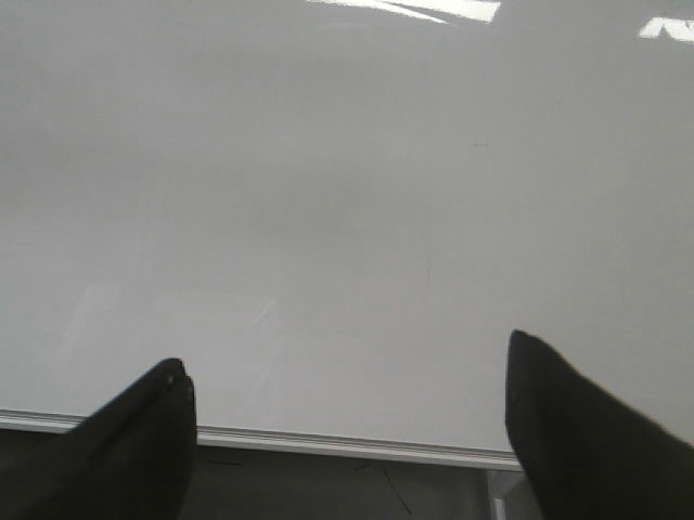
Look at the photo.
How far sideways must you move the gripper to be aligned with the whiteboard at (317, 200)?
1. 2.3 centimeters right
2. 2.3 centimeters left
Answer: 2
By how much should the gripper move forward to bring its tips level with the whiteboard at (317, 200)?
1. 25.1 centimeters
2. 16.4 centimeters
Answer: 1
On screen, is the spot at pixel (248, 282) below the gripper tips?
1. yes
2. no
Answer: 2
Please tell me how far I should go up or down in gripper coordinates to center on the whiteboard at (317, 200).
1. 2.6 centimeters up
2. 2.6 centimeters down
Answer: 2
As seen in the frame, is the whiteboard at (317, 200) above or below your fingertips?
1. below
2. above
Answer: 2
